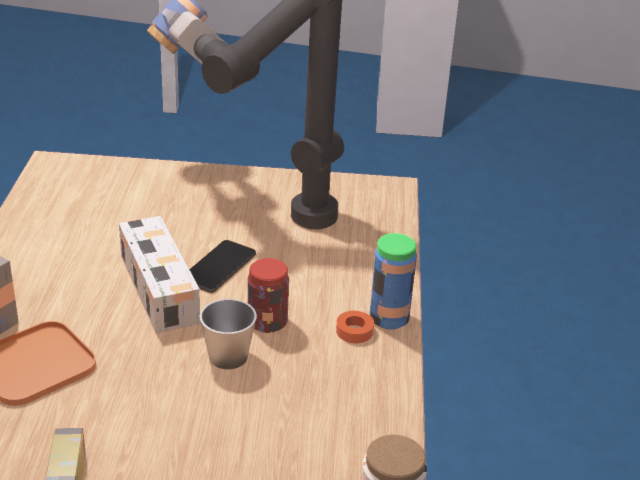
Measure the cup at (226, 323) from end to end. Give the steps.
Real size ≈ 10.5 cm
Opposite edges: (218, 366), (231, 299)
Size in pixels = sqrt((231 - 218)^2 + (366 - 299)^2) = 68 px
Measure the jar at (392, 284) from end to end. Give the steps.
Real size ≈ 15.5 cm
Opposite edges: (387, 328), (398, 233)
Size in pixels = sqrt((398 - 387)^2 + (328 - 233)^2) = 96 px
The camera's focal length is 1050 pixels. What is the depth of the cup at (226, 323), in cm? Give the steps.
Depth = focal length * real size / size in pixels = 1050 * 10.5 / 68 = 162.1 cm
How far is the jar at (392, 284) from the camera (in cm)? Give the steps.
Depth = focal length * real size / size in pixels = 1050 * 15.5 / 96 = 169.5 cm
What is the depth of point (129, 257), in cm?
173.7
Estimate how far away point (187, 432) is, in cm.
146.6
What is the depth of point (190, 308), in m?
1.644
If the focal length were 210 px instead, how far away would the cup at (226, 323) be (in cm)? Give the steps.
Depth = focal length * real size / size in pixels = 210 * 10.5 / 68 = 32.4 cm
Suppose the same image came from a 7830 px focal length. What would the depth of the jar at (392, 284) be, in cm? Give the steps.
Depth = focal length * real size / size in pixels = 7830 * 15.5 / 96 = 1264.2 cm
